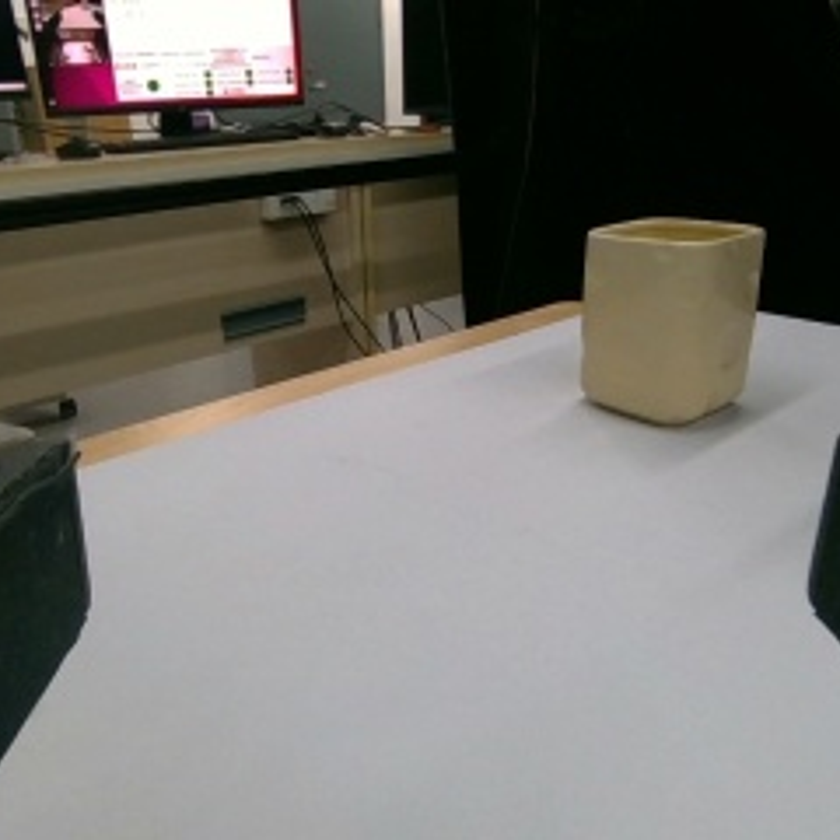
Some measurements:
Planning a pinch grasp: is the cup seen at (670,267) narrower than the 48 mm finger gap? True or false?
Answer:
False.
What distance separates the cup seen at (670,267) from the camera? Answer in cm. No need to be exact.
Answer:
Roughly 42 cm.
